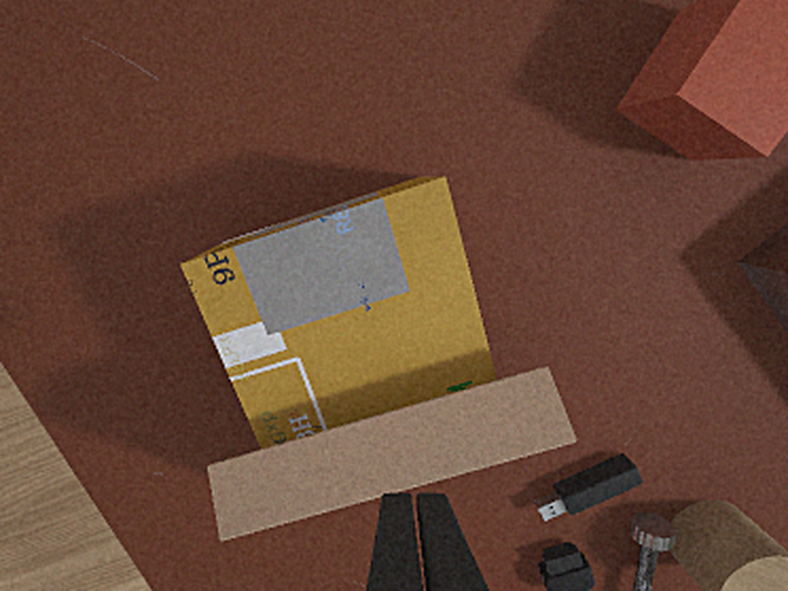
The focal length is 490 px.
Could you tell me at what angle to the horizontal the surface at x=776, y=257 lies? approx. 90 deg
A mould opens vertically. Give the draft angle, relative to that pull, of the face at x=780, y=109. approx. 90 deg
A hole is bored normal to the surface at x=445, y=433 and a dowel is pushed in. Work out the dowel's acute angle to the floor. approx. 56 deg
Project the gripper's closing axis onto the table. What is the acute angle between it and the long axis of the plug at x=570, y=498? approx. 29 deg
